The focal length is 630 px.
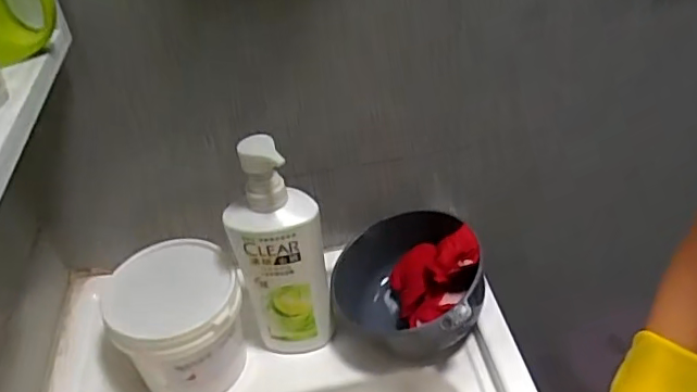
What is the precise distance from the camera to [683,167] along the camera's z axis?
2.450 feet

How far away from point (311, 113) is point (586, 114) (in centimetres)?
30.9

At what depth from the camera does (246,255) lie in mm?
587

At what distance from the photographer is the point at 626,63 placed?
661 mm

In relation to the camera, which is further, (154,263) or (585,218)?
(585,218)

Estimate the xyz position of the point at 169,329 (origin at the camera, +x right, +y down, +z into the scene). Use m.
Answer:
(-0.160, 0.119, 0.563)

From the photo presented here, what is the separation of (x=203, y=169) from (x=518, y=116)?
0.338 m

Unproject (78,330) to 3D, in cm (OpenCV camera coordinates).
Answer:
(-27.9, 14.0, 65.7)

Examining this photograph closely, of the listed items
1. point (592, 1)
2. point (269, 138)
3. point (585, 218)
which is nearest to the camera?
point (269, 138)

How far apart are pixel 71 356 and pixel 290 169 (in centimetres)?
28.3

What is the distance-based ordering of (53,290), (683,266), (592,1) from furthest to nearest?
(53,290) → (592,1) → (683,266)

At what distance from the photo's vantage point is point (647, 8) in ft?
2.062

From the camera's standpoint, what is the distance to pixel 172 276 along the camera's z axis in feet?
2.010

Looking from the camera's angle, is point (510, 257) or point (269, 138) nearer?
point (269, 138)

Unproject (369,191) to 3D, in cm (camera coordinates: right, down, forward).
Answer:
(2.3, -0.5, 70.9)

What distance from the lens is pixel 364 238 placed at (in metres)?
0.687

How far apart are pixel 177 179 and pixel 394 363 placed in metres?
0.302

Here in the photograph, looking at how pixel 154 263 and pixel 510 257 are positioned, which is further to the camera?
pixel 510 257

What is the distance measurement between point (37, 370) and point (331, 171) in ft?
1.222

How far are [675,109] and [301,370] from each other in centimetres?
50.9

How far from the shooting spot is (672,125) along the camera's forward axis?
712mm

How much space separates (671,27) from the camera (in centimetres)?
64.4

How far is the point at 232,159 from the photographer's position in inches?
25.36
